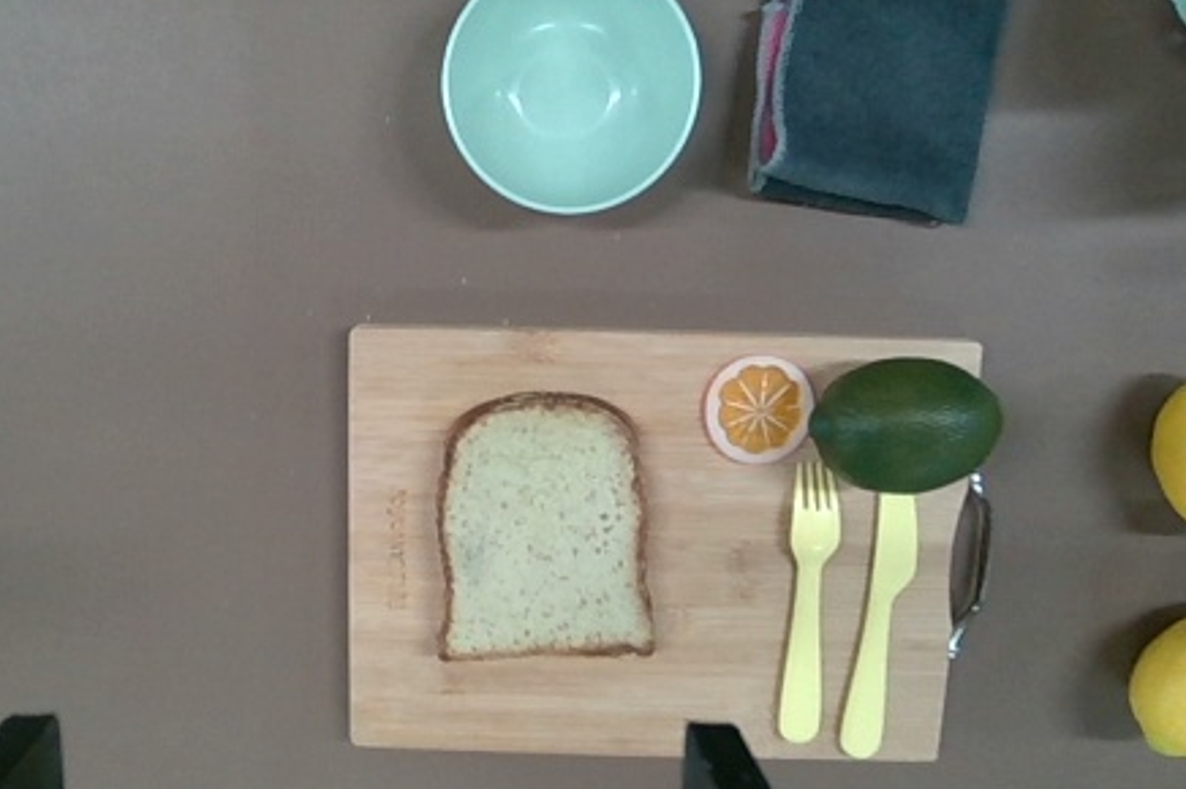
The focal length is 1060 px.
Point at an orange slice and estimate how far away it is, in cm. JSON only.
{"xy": [757, 401], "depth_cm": 54.6}
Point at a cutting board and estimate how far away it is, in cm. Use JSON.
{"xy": [722, 515], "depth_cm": 56.1}
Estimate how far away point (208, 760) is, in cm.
61.1
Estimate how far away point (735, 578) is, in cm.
56.7
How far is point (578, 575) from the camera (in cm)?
56.9
